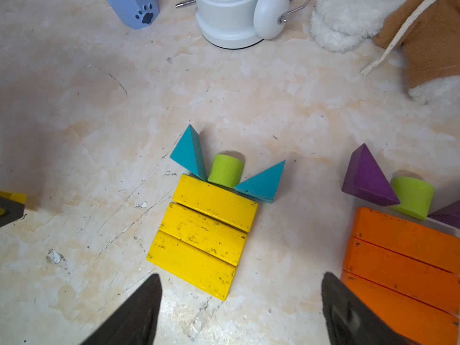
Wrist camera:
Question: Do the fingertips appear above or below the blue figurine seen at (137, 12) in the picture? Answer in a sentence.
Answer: The fingertips appear below the blue figurine seen at (137, 12) in the picture.

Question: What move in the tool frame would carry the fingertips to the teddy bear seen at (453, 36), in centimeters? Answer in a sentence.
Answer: The TCP reaches the teddy bear seen at (453, 36) after a tool-frame translation of 19.3 cm right, 11.3 cm up and 15.2 cm forward.

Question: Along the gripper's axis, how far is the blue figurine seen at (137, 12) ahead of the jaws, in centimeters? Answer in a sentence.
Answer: The approach depth from the fingertips to the blue figurine seen at (137, 12) is about 27.5 cm.

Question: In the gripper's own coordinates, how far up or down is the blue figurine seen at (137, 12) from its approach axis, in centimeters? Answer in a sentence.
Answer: The up/down move of the end effector in its own frame that lines it up with the blue figurine seen at (137, 12) is 15.2 cm up.

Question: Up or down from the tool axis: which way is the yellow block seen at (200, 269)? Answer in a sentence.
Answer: In the gripper's own frame, pointing straight at the yellow block seen at (200, 269) requires the gripper to move down.

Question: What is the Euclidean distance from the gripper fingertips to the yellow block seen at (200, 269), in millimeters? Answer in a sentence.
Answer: The Euclidean distance from the gripper fingertips to the yellow block seen at (200, 269) is 113 mm.

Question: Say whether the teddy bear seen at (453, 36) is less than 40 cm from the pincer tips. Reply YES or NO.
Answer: YES

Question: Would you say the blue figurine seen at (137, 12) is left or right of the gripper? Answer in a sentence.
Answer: With the gripper as reference, the blue figurine seen at (137, 12) sits to the left.

